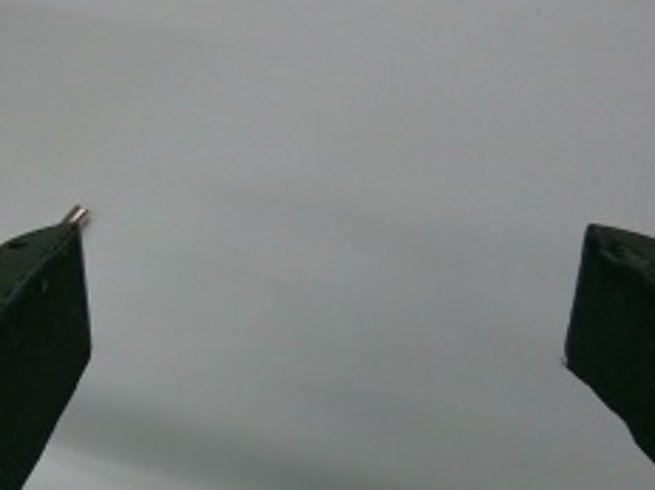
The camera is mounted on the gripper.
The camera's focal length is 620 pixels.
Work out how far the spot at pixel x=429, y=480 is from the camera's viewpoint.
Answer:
Close to 0.155 meters.
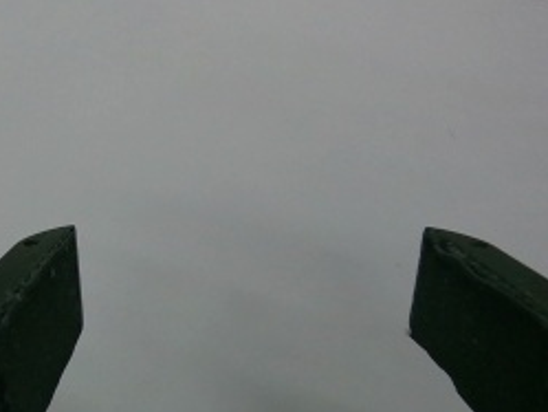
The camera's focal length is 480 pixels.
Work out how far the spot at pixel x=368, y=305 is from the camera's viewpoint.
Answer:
Close to 0.159 meters.
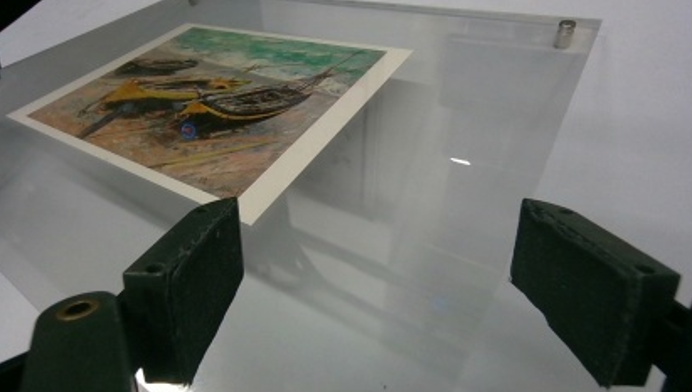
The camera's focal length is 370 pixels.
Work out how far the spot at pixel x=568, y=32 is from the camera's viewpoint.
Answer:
Close to 0.194 meters.
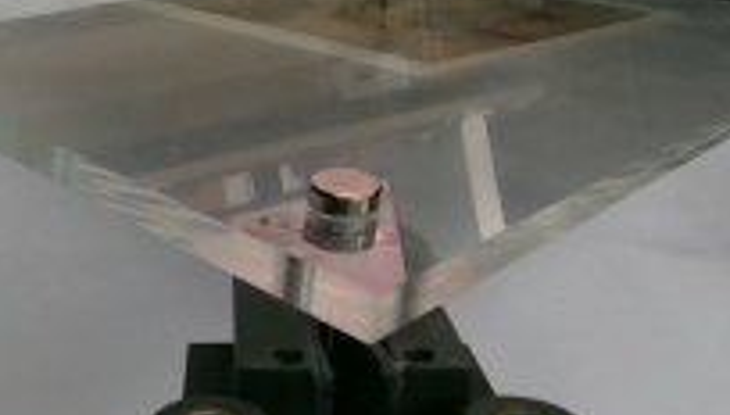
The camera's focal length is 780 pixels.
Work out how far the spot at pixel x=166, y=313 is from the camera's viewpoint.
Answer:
Close to 0.191 meters.
